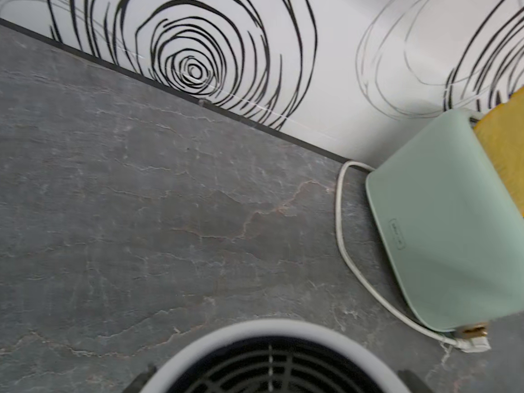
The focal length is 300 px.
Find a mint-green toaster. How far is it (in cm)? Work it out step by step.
Location: (479, 268)
Edge pixels: (403, 293), (512, 200)
Size in the image = √((512 - 403)² + (293 - 200)²) = 143 px
Physical size ≈ 15.4 cm
Depth = focal length · physical size / size in the image = 300 · 15.4 / 143 = 32.3 cm
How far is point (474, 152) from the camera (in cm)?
32.6
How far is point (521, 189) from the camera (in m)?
0.31
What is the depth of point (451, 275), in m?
0.34
